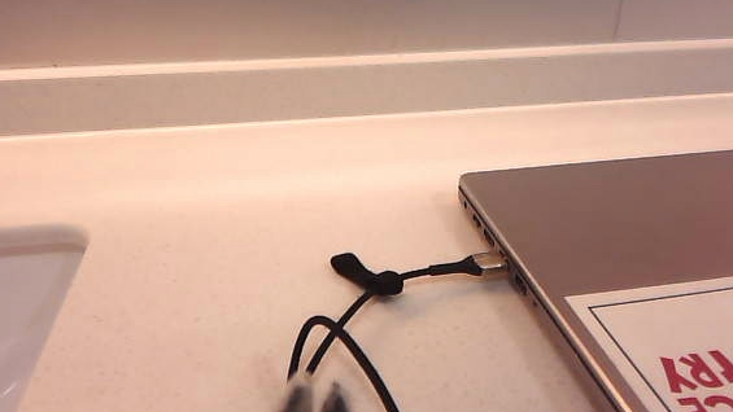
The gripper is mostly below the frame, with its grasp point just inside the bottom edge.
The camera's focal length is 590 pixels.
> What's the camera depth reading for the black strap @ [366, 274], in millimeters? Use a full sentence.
The camera is separated from the black strap @ [366, 274] by 306 millimetres.
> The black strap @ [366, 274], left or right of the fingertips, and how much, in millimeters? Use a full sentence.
Taken left-right from the claw, the black strap @ [366, 274] is located 3 millimetres right.
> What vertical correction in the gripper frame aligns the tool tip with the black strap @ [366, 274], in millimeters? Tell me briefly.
Move the gripper 116 millimetres down.
